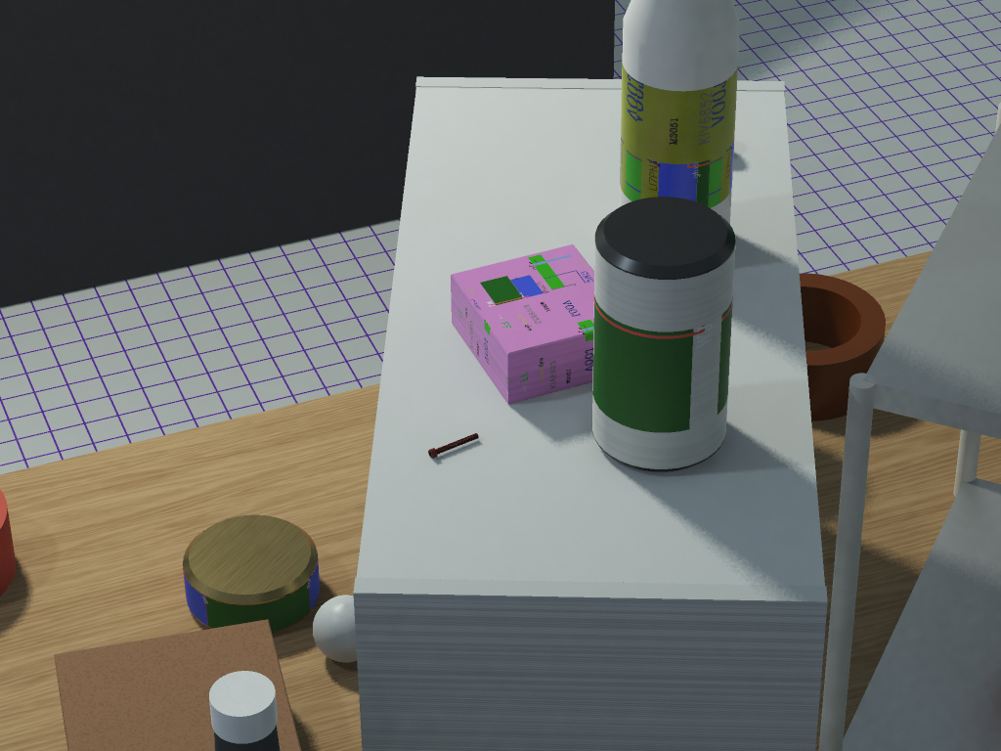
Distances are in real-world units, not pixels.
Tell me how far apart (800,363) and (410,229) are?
9.40 inches

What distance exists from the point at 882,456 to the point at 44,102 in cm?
139.0

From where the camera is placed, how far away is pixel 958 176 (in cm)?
330.8

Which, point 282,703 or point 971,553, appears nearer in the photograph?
point 282,703

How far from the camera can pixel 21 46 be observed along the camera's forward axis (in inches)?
115.27

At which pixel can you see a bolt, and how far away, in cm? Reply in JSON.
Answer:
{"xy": [452, 445], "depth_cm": 135.2}

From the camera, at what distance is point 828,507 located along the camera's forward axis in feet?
5.969

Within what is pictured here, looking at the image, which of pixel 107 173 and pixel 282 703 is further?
pixel 107 173

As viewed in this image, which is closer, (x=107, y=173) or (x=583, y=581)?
(x=583, y=581)

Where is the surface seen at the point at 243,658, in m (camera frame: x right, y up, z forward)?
(-0.151, -0.167, 1.621)

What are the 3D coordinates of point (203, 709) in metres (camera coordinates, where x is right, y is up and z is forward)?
(-0.171, -0.193, 1.587)

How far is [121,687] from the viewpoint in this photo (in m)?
1.602

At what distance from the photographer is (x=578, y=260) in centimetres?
142.8

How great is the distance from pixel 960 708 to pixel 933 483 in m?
0.232

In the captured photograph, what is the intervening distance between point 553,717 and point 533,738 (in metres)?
0.018

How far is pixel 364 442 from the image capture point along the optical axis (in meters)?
1.879

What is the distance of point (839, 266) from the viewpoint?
124.40 inches

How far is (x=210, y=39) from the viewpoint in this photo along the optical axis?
3.009 m
